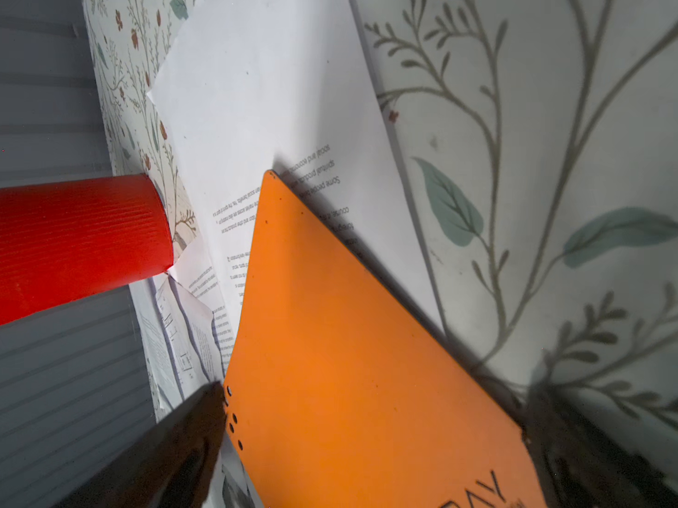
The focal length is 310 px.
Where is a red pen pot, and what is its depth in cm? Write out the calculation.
Pixel: (50, 244)
Endpoints: (48, 184), (62, 303)
Size in the image = sqrt((62 - 48)^2 + (303 - 184)^2) = 120 px
Actual size: about 9.8 cm
Distance = focal length * actual size / size in the image = 310 * 9.8 / 120 = 25.3 cm
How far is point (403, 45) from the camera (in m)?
0.10
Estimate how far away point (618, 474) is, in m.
0.06
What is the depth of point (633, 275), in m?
0.07
